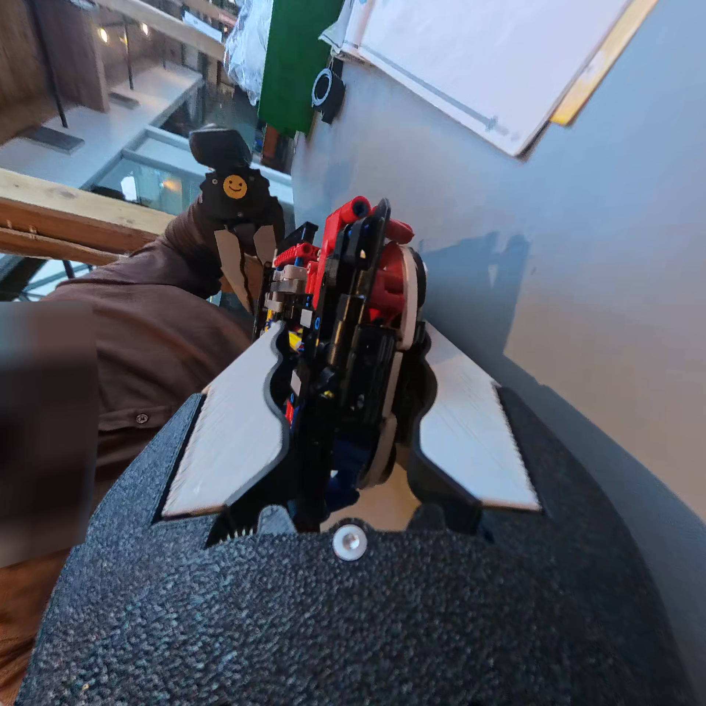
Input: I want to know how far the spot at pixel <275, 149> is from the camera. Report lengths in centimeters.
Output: The spot at pixel <275, 149> sits about 79.2 cm away.
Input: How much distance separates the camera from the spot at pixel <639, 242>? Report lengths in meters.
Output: Approximately 0.080 m.
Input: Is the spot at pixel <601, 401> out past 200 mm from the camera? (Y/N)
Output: N.
